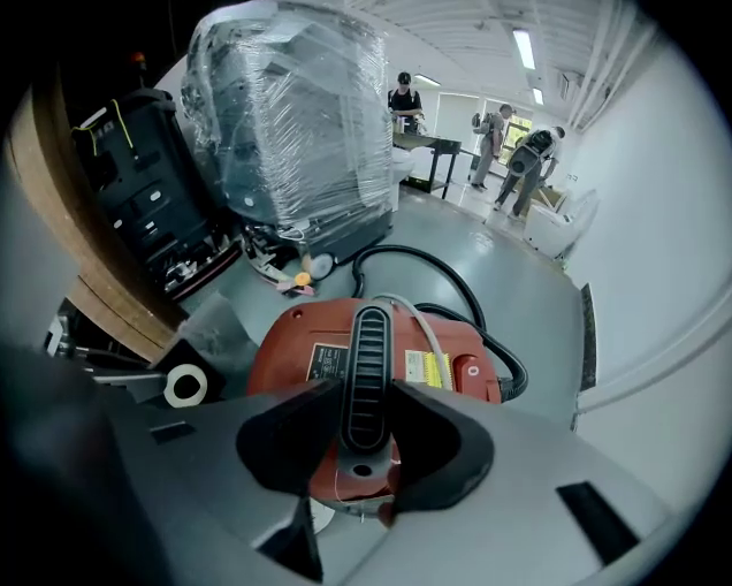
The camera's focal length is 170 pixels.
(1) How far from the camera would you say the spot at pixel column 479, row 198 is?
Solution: Its depth is about 242.2 cm.
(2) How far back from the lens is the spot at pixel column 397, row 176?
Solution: Its depth is about 99.6 cm.
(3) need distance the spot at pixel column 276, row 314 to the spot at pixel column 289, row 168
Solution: That's roughly 53.8 cm.
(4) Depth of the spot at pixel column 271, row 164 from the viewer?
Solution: Approximately 38.7 cm.
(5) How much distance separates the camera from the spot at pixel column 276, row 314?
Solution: About 67.1 cm from the camera.
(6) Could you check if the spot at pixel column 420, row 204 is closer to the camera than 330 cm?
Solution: yes
